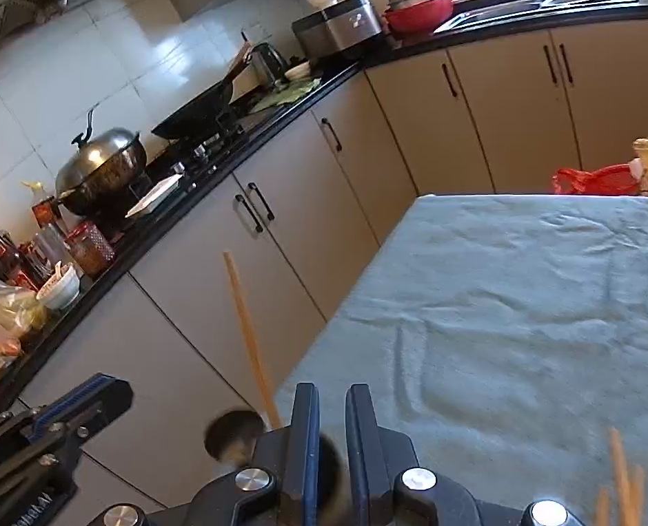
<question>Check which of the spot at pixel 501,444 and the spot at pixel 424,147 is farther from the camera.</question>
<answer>the spot at pixel 424,147</answer>
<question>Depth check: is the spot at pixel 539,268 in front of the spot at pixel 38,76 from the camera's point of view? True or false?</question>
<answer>true</answer>
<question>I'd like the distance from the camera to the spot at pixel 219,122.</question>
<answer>around 129.3 centimetres</answer>
